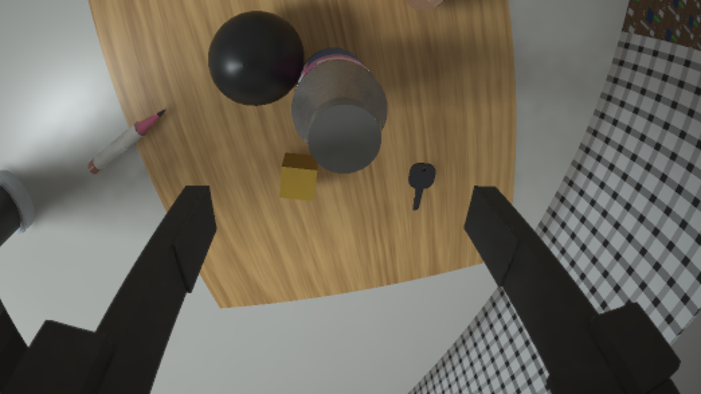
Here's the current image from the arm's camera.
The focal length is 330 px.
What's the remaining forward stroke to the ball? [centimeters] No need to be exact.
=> Around 10cm forward.
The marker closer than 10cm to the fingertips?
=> No
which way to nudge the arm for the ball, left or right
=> Confirmed: left.
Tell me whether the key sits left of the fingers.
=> No
